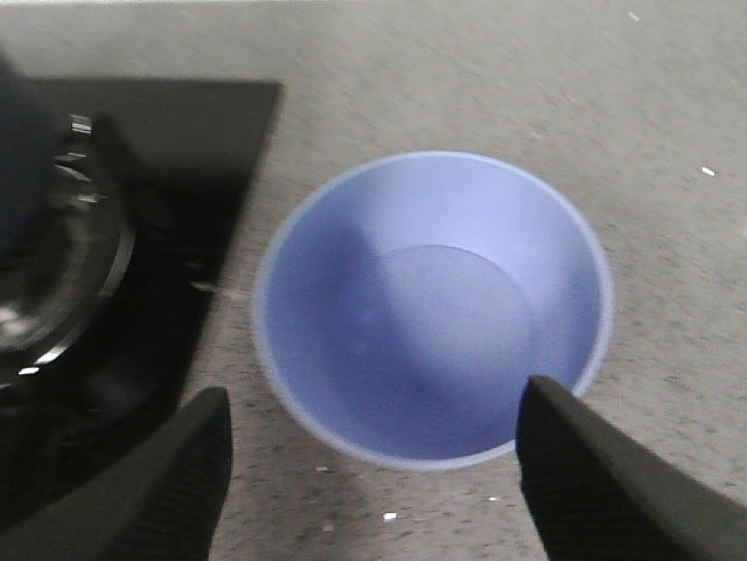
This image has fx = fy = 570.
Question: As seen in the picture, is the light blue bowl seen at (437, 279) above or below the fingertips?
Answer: above

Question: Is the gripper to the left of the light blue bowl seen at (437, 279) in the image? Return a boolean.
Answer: true

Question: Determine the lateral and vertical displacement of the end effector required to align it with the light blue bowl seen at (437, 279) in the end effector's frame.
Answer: 3.5 cm right; 4.5 cm down

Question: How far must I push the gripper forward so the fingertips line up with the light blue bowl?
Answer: about 19.3 cm

